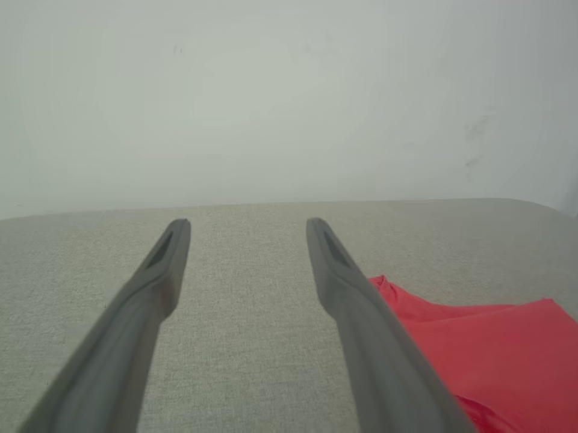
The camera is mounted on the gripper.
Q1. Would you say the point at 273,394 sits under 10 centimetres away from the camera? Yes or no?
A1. no

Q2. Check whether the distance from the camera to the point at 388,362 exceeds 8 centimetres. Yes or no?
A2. no

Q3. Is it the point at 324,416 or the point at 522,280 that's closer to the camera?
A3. the point at 324,416

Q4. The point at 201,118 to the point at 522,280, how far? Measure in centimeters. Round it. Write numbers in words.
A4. fifty-nine centimetres

